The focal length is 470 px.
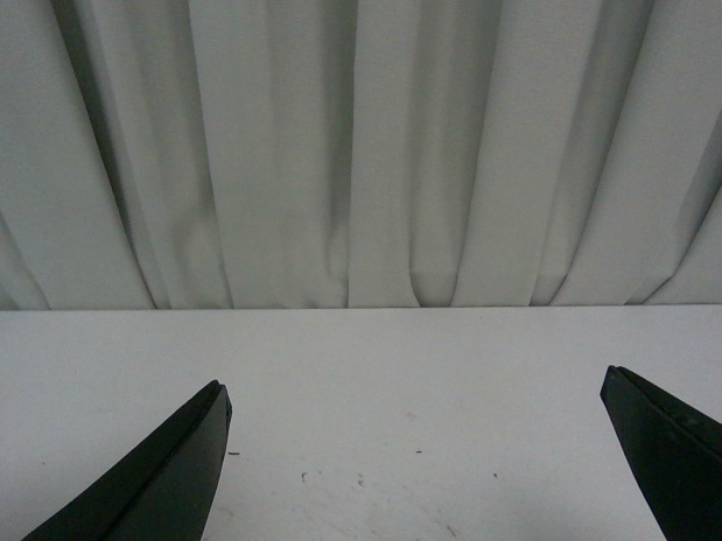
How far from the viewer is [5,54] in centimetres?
40.3

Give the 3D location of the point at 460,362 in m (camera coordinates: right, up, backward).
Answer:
(0.106, -0.098, -0.496)

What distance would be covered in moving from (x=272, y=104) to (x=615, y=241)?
15.04 inches

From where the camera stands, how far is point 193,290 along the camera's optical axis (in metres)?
0.57

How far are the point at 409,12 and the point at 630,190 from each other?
27.5 cm

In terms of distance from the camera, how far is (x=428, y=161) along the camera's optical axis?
0.46m

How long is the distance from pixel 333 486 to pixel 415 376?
151mm

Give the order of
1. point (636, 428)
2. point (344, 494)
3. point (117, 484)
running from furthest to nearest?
point (344, 494) → point (636, 428) → point (117, 484)

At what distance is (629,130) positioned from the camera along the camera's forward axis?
0.43 m

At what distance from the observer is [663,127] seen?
42.1cm

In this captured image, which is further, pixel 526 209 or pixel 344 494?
pixel 526 209

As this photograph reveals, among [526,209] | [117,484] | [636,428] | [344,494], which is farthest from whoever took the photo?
[526,209]

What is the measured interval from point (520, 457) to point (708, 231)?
0.33 m

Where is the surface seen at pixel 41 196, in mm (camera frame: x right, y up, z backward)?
(-334, 77, -481)

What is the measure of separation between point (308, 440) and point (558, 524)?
0.21 meters

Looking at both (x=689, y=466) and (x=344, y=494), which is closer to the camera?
(x=689, y=466)

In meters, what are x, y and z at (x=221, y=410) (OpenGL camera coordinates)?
(-0.029, -0.029, -0.095)

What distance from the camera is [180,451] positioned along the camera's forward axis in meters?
0.08

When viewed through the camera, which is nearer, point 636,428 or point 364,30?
point 636,428

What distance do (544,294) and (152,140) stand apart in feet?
1.54

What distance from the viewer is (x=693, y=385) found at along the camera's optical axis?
46.5cm

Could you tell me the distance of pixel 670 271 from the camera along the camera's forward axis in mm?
541

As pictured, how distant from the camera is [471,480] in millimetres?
371
